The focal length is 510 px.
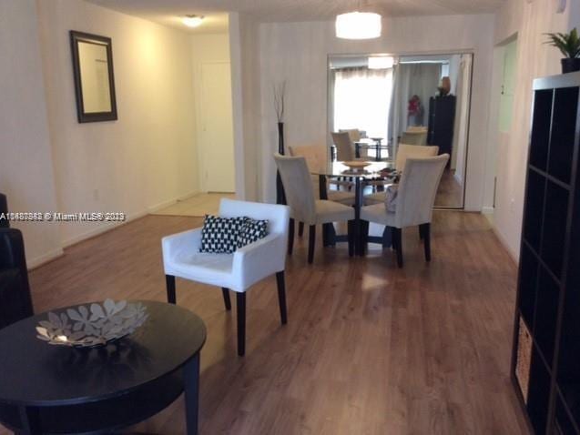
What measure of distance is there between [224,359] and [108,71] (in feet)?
12.8

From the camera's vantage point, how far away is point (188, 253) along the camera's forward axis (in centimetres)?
308

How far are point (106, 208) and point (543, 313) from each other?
15.3 ft

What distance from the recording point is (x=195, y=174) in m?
7.79

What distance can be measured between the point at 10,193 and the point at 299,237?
2586 millimetres

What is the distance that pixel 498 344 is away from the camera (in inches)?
114

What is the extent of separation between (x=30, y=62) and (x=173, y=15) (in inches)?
87.3

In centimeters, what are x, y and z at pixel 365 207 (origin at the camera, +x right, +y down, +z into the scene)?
(67, -9, 452)

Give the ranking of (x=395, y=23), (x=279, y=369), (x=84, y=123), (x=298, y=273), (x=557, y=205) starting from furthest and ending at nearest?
(x=395, y=23), (x=84, y=123), (x=298, y=273), (x=279, y=369), (x=557, y=205)

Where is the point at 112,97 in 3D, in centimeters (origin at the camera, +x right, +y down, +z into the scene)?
(-192, -130, 555)

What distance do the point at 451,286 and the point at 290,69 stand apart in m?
3.80

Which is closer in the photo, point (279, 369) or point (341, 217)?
point (279, 369)

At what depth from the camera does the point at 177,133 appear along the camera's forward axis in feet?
23.4

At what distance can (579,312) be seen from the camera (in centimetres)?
171

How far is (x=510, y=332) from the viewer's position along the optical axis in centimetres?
302

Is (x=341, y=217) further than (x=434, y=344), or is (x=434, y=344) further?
(x=341, y=217)

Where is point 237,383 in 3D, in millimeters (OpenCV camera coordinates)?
(-259, 814, 2506)

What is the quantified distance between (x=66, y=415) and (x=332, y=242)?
3296 mm

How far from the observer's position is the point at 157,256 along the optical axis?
4.64m

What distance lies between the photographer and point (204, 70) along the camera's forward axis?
7.48 m

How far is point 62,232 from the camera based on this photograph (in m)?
4.90

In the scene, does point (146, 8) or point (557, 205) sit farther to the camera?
point (146, 8)

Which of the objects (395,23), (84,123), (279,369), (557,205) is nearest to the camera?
(557,205)
